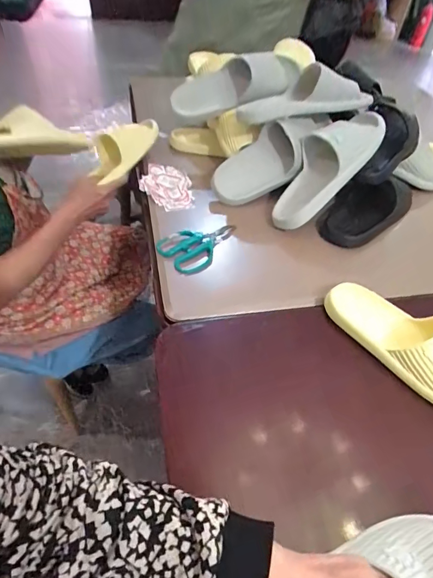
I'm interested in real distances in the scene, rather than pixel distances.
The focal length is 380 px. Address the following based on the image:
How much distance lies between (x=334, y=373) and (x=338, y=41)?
1904mm

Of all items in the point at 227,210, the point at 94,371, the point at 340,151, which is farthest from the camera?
the point at 94,371

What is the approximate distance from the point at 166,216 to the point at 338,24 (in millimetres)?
1666

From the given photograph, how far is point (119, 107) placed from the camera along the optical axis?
5.730ft

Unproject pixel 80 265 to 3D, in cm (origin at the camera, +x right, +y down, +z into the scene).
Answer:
(-33.3, -5.7, 94.4)

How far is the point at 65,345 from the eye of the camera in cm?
84.5

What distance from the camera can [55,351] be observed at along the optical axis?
2.760 ft

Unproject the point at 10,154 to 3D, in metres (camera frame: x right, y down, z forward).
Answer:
(-0.376, -0.245, 0.704)

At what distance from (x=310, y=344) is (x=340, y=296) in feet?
0.291

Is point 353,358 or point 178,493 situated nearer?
point 178,493

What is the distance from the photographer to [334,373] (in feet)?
1.944

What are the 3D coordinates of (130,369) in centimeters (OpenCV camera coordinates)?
(-28.1, 26.1, 125.1)

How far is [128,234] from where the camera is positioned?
1.084 metres

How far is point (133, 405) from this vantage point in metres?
1.281

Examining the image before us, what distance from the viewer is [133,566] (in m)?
0.288

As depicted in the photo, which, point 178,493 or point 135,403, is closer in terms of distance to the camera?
point 178,493

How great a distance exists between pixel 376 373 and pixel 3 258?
0.635 meters

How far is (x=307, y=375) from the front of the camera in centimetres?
60.6

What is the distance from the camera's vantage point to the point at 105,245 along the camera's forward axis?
41.88 inches

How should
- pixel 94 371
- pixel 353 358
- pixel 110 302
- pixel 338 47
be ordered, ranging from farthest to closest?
pixel 338 47
pixel 94 371
pixel 110 302
pixel 353 358

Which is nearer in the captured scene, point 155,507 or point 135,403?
point 155,507

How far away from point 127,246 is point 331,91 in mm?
625

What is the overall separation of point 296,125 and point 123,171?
0.352 meters
